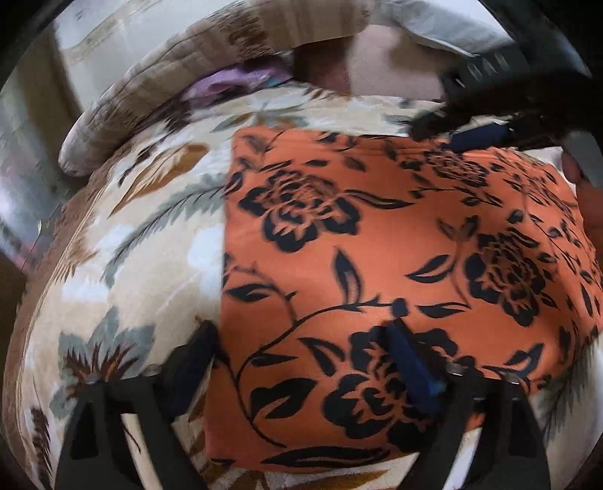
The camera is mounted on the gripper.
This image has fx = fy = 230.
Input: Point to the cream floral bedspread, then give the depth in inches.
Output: (151, 245), 7.4 in
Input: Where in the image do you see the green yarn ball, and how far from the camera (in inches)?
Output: Not visible.
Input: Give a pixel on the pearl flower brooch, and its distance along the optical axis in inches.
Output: Not in view.
